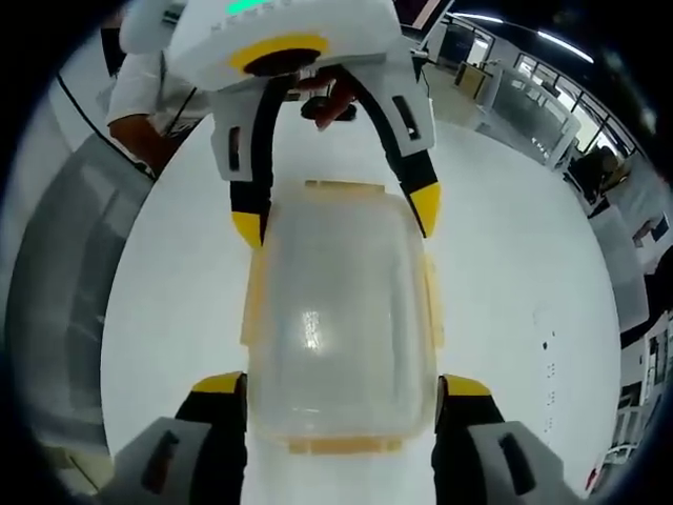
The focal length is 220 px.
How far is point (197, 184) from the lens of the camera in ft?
0.832

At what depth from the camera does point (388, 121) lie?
0.304ft

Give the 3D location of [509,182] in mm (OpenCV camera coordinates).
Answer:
(331, -164, 307)

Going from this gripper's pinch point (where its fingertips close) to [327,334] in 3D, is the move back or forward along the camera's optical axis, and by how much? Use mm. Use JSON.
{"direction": "forward", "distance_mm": 30}

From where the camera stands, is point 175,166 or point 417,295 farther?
point 175,166

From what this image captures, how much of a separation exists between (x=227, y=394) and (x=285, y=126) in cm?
38.4

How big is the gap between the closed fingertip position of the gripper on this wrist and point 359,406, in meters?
0.042

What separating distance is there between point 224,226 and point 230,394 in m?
0.196

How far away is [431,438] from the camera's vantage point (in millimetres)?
143

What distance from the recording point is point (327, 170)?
267 mm

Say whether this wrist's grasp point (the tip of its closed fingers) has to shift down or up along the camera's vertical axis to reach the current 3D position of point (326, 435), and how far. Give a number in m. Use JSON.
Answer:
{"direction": "down", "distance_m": 0.060}

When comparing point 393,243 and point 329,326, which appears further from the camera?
point 393,243

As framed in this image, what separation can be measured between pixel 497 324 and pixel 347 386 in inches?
7.03

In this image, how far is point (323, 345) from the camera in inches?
6.04

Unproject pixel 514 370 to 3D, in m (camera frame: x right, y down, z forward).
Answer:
(0.199, 0.116, 0.168)

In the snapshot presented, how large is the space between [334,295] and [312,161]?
198 mm

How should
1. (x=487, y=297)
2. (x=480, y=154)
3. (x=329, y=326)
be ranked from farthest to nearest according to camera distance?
(x=480, y=154), (x=487, y=297), (x=329, y=326)

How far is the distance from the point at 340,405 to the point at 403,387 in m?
0.048

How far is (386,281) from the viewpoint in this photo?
0.175 metres

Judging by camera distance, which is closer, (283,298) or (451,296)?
(283,298)

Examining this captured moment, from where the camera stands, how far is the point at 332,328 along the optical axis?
16.0cm

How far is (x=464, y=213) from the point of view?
0.836 ft

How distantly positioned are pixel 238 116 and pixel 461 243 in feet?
0.825

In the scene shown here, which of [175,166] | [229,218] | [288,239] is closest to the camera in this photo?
[288,239]

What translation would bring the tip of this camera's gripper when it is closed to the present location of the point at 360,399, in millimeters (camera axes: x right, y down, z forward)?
(5, 37, 8)

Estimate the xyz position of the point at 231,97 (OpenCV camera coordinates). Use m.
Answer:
(-0.057, -0.092, 0.083)

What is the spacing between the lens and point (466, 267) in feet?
0.718
